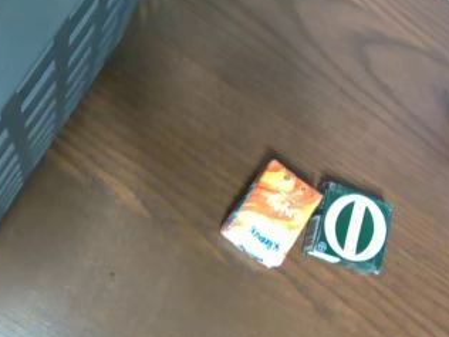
What does the orange packet measure across in cm? A grasp on the orange packet requires a jaw opening of about 5.3 centimeters.
Please tell me how long the orange packet is. Use cm. Lengthwise, the orange packet comes in at around 7.5 centimeters.
Who's closer to the camera, the grey basket or the orange packet? From the camera's viewpoint, the closer of the grey basket and the orange packet is the grey basket.
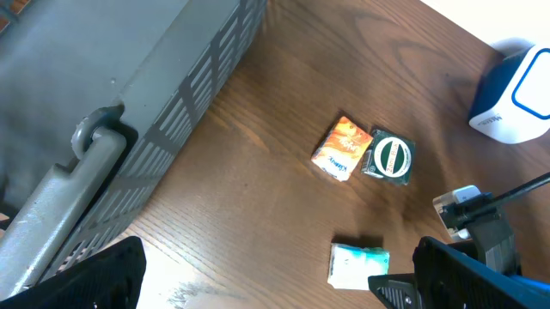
Who's closer to the camera, the grey basket or the orange packet? From the camera's viewpoint, the closer of the grey basket and the orange packet is the grey basket.
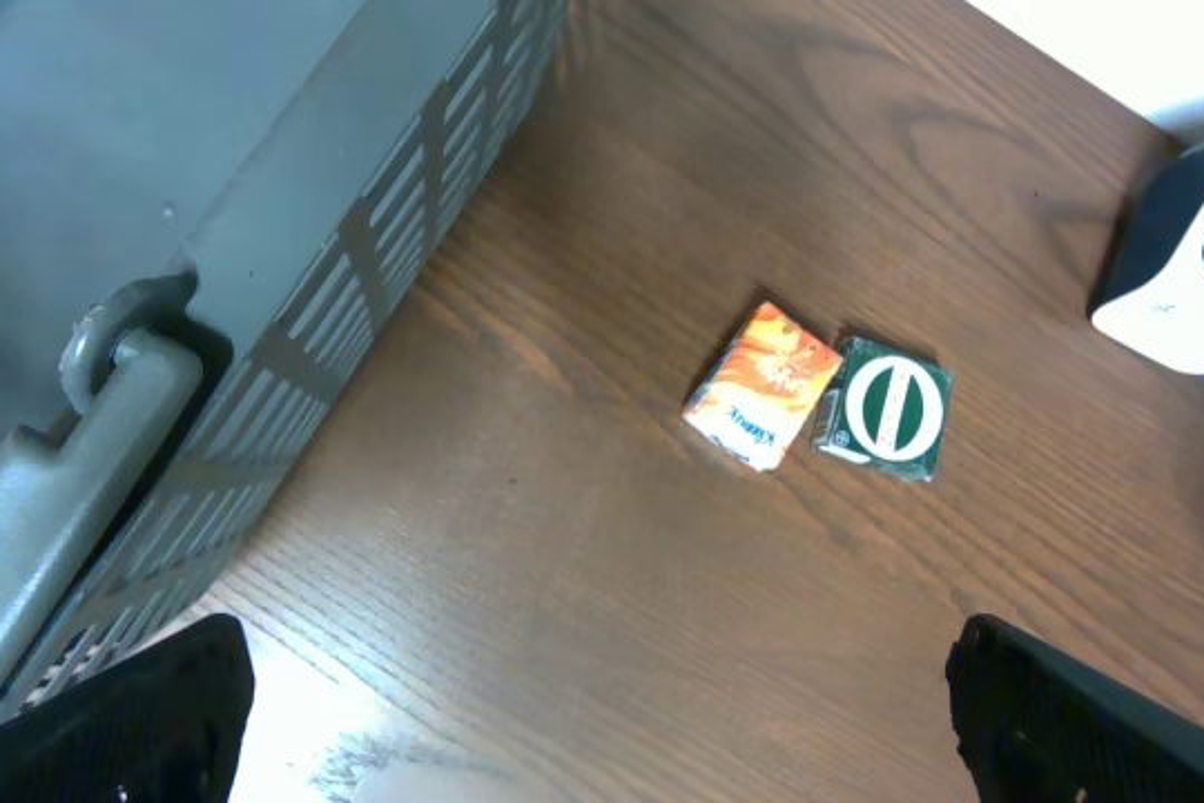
Who's closer to the camera, the orange packet or the grey basket? From the camera's viewpoint, the closer of the orange packet and the grey basket is the grey basket.
